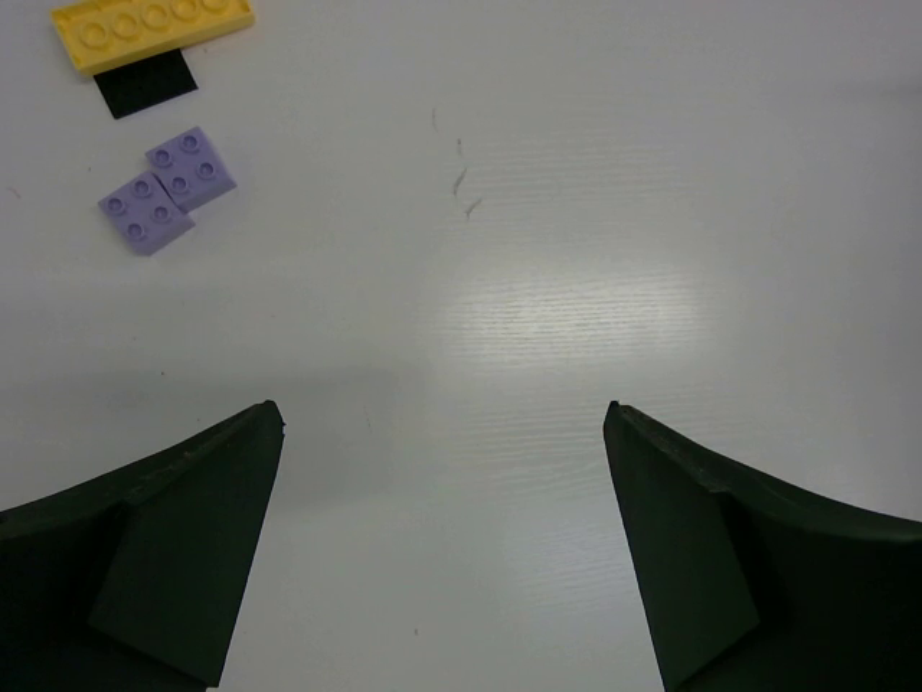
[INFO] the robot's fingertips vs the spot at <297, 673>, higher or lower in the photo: Higher
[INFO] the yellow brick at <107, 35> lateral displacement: Left 178 mm
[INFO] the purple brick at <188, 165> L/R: Left
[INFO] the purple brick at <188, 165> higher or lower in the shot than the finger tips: Higher
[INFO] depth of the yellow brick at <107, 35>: 290 mm
